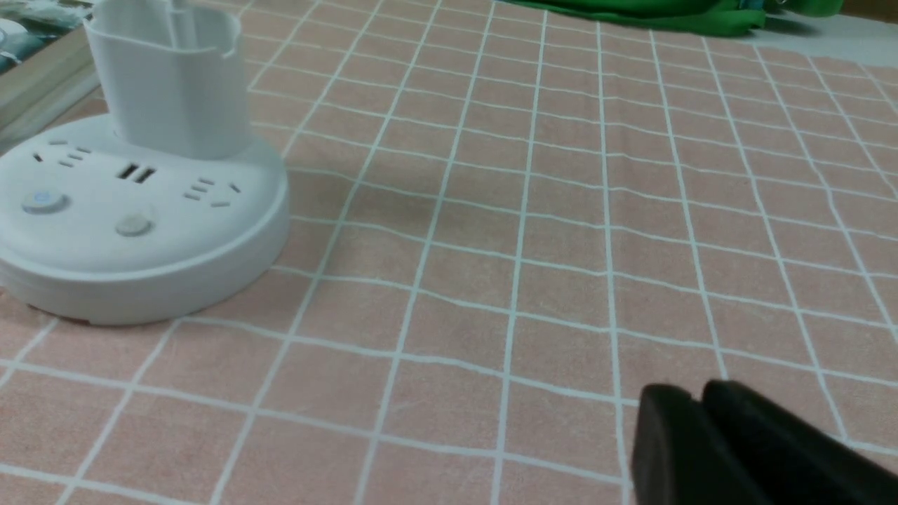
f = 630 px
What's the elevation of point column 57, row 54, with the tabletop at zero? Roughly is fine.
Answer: 3 cm
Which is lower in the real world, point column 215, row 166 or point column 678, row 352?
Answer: Point column 678, row 352
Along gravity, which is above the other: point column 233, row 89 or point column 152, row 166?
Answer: Point column 233, row 89
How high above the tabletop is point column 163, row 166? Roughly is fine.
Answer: 3 cm
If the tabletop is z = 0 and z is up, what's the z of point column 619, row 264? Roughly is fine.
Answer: 0 cm
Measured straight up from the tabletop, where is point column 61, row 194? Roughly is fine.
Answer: 3 cm
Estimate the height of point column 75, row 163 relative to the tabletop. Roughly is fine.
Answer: 3 cm
